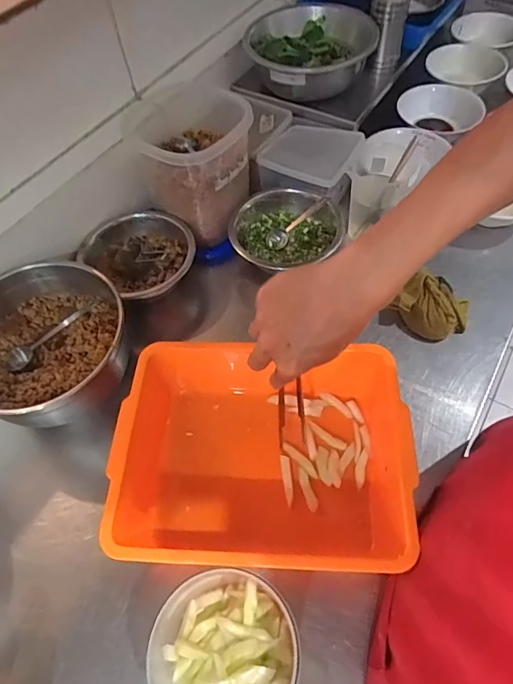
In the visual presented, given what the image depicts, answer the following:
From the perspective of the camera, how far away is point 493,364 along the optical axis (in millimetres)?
604

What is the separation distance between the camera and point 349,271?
1.081 feet

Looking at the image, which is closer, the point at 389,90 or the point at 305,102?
the point at 305,102

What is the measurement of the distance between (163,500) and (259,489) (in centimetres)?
11.4

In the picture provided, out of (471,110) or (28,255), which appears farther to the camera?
(471,110)

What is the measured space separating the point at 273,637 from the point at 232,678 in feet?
0.167

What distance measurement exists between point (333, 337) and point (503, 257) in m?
0.493

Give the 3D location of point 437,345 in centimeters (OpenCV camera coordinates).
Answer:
(25.1, 0.6, 62.3)

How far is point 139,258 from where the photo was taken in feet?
2.207

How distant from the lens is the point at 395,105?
0.842m

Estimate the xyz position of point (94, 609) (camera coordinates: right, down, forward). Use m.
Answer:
(-0.173, 0.286, 0.481)

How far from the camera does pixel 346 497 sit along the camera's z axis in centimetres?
51.8

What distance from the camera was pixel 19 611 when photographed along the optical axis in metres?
0.485

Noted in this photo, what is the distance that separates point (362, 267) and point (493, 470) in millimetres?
181

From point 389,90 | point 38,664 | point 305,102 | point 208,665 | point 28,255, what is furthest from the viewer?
point 389,90

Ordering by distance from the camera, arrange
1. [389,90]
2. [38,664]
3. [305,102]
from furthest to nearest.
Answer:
[389,90], [305,102], [38,664]

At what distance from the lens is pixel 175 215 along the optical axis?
27.18 inches

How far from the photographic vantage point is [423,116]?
865 mm

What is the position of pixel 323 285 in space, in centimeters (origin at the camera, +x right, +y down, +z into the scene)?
(5.0, -4.2, 33.6)

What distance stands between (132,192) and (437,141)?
1.707ft

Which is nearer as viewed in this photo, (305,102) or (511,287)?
(511,287)

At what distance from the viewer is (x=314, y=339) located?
34.9cm

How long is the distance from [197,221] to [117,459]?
38.4 cm
